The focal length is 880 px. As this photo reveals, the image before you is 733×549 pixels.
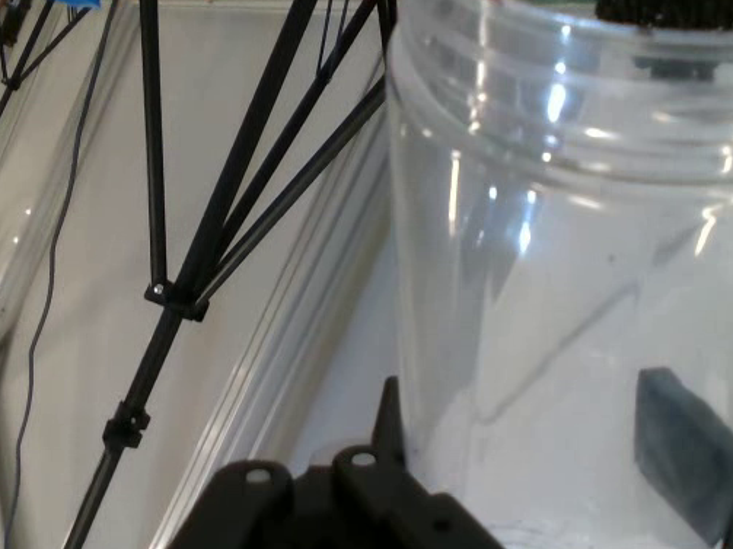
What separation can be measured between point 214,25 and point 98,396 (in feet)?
2.911

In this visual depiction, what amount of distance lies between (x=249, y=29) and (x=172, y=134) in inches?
14.29

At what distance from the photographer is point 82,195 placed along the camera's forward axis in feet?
8.796

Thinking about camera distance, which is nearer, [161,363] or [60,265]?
[161,363]

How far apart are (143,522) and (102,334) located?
0.756 meters

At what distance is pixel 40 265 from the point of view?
289.3 centimetres

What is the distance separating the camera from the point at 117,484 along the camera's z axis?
165.5 centimetres

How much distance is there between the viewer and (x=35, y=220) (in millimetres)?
2998

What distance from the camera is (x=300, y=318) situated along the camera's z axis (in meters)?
1.096

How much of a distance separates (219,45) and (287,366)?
1039mm

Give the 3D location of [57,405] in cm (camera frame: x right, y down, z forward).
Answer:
(-80.2, 34.1, 231.0)

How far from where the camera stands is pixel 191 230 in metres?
1.757

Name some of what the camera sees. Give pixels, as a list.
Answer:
- jar [615,249]

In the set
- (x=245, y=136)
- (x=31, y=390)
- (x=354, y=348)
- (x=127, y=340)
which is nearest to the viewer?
(x=245, y=136)

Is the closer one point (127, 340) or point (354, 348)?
point (354, 348)

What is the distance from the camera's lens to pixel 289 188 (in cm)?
79.7

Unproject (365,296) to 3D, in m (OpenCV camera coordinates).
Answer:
(-0.002, 0.027, 1.074)

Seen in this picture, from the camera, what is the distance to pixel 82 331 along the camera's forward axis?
230.1 centimetres
